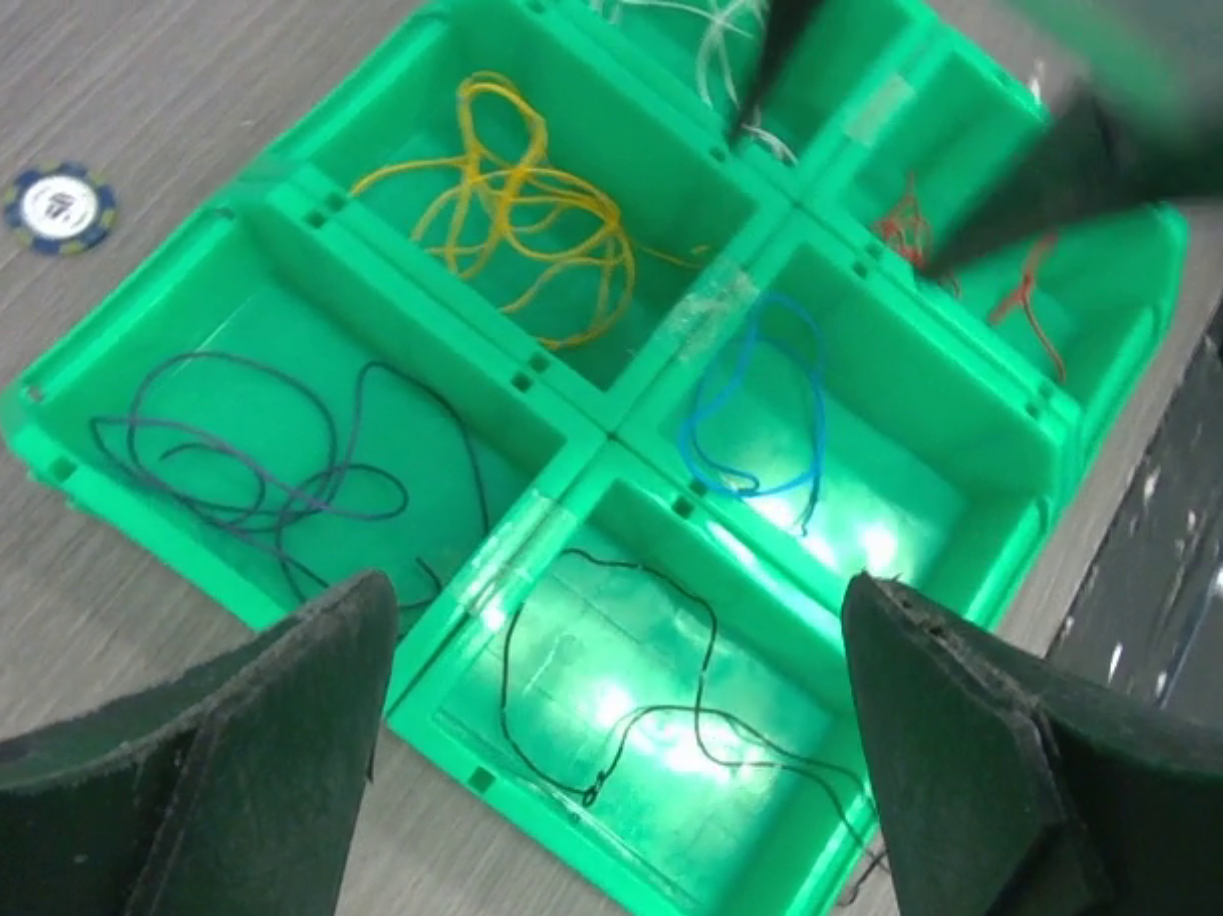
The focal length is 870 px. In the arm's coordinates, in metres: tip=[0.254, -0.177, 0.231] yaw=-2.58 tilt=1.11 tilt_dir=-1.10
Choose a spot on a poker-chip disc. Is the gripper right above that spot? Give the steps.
Poker-chip disc: pixel (61, 201)
Where the gripper would land: (541, 647)
Error right in the picture ≈ -0.202 m
Error up in the picture ≈ 0.174 m
Picture right, in the arm's axes = (cos(yaw), sin(yaw)) = (cos(-2.58), sin(-2.58)) = (-0.846, -0.533)
Picture up, in the arm's axes = (-sin(yaw), cos(yaw)) = (0.533, -0.846)
Move = error right * picture right + error up * picture up = -0.202 * (-0.846, -0.533) + 0.174 * (0.533, -0.846) = (0.264, -0.040) m
Goal = tip + move = (0.254, -0.177) + (0.264, -0.040) = (0.518, -0.217) m
Length of the move = sqrt(0.264^2 + (-0.040)^2) = 0.267 m
Lined up (within 0.02 m)? 0.267 >= 0.02, so no
